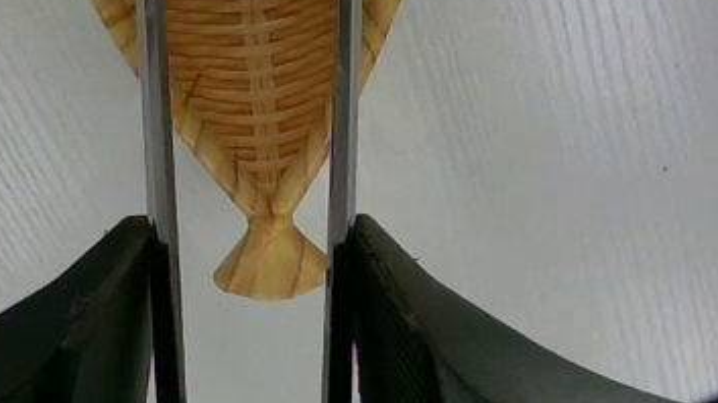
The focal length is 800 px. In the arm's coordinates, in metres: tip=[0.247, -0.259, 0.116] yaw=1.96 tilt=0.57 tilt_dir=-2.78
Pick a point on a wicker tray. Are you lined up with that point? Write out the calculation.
Wicker tray: pixel (253, 49)
Where the gripper would land: (246, 133)
Error right in the image ≈ 0.002 m
Error up in the image ≈ 0.019 m
Image right, in the arm's axes = (cos(yaw), sin(yaw)) = (cos(1.96), sin(1.96)) = (-0.379, 0.925)
Image up, in the arm's axes = (-sin(yaw), cos(yaw)) = (-0.925, -0.379)
Move = error right × image right + error up × image up = 0.002 × (-0.379, 0.925) + 0.019 × (-0.925, -0.379) = (-0.018, -0.005) m
Target = tip + move = (0.247, -0.259) + (-0.018, -0.005) = (0.229, -0.264) m
Length of the move = √((-0.018)² + (-0.005)²) = 0.019 m
Lined up (within 0.02 m)? 0.019 < 0.02, so yes
